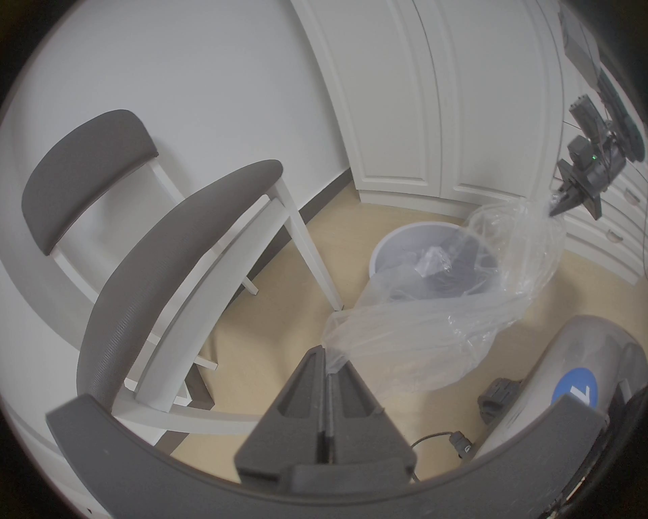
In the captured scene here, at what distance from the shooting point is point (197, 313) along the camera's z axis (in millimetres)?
152

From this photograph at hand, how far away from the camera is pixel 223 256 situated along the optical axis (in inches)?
7.27

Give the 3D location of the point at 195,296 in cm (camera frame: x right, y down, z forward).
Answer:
(-13.0, 3.7, 15.2)

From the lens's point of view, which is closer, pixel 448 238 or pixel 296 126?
pixel 448 238

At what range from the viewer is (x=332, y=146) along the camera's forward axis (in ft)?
2.982

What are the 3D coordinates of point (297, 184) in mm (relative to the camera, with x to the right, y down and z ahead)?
(-127, -372, 814)

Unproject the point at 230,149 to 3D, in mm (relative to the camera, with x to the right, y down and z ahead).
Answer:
(-344, -405, 530)

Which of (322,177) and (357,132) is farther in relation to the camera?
(322,177)

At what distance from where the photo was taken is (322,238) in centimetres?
79.6

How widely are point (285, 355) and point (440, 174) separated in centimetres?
80.8

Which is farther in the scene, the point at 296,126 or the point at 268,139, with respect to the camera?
the point at 296,126

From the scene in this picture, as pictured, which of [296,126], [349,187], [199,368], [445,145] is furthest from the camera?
[349,187]

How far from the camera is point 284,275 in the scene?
71.0cm

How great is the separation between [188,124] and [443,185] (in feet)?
3.028

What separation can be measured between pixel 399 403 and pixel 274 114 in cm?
106.2

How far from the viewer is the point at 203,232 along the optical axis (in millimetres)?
139

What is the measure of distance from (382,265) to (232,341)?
0.583 m

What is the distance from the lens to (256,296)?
2.227 feet

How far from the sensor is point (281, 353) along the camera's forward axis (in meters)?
0.484

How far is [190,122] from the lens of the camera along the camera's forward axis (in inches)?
15.34

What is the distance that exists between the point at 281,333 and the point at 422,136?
2.664 ft

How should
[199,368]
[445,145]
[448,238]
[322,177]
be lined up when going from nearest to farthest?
[448,238]
[445,145]
[199,368]
[322,177]

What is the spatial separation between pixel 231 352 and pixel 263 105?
96.4cm
